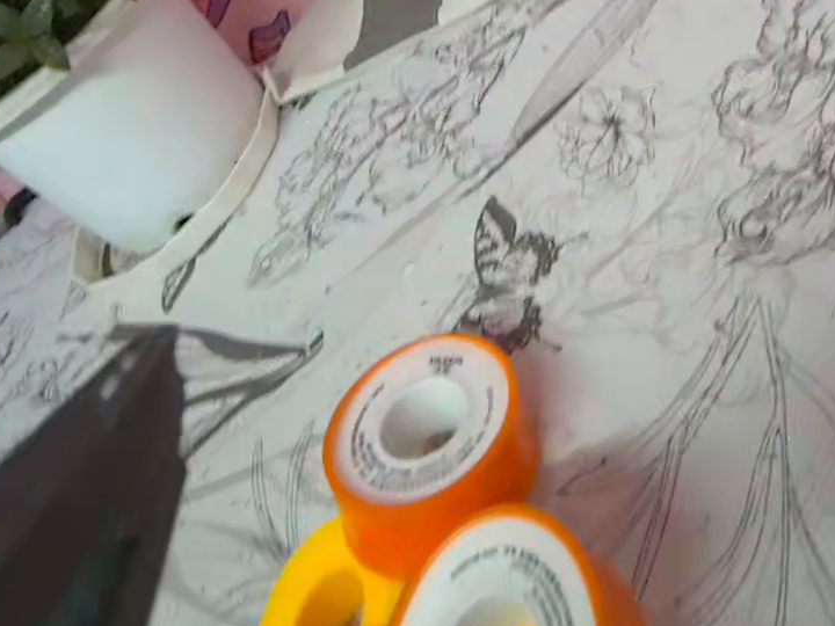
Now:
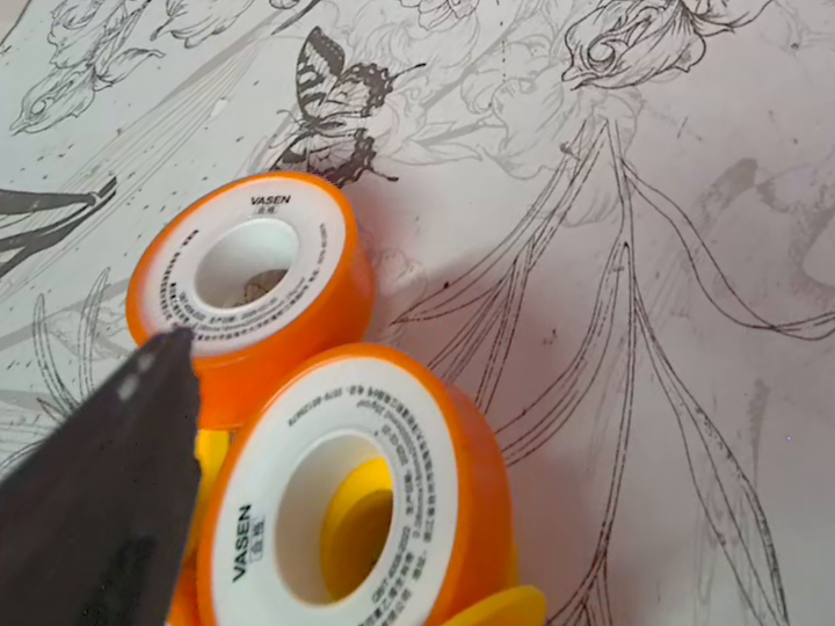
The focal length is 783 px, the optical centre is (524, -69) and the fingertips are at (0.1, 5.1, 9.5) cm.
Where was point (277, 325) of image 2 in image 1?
[446, 481]
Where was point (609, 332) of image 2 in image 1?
[762, 523]
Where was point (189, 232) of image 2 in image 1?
[376, 387]
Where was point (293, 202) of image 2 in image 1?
[465, 364]
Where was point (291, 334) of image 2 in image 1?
[458, 491]
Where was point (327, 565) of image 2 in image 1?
out of view
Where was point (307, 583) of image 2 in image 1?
out of view
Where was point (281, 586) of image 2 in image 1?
out of view
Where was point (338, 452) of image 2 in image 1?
[496, 613]
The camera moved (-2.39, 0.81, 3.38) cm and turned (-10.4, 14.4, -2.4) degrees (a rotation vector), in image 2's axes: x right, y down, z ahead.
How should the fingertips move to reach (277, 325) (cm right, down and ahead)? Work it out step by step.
Match in image 1: (446, 481)
Lens distortion: small
With the camera's turn undone = (446, 481) rotated by (10.4, -14.4, 2.4) degrees = (237, 308)
Disparity in x = 237 - 277 = -40 px
Pixels from centre = 237 - 524 = -287 px
Depth = (focal length × move right - pixels from centre × move ahead) / disparity = (783 × (-2.39) - (-287) × 3.38) / (-40) = (-1871.37 - (-970.06)) / (-40) = -901.31 / (-40) = 22.5 cm
Right of the camera ≈ -7.1 cm
Down from the camera ≈ 10.6 cm
Offset = (right, down, depth) - fingertips = (-7.1, 10.6, 22.5) - (0.1, 5.1, 9.5) = (-7.2, 5.5, 13.0) cm
Is that point where the fingertips would close? no
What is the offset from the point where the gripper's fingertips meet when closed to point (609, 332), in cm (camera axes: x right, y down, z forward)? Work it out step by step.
Match in image 1: (762, 523)
Lens distortion: small
With the camera's turn undone = (762, 523) rotated by (10.4, -14.4, 2.4) degrees = (526, 312)
Disparity in x = 526 - 609 = -83 px
Pixels from centre = 526 - 524 = 2 px
Depth = (focal length × move right - pixels from centre × move ahead) / disparity = (783 × (-2.39) - 2 × 3.38) / (-83) = (-1871.37 - 6.76) / (-83) = -1878.13 / (-83) = 22.6 cm
Right of the camera ≈ 2.5 cm
Down from the camera ≈ 10.9 cm
Offset = (right, down, depth) - fingertips = (2.5, 10.9, 22.6) - (0.1, 5.1, 9.5) = (2.4, 5.8, 13.1) cm
Is that point where the fingertips would close? no
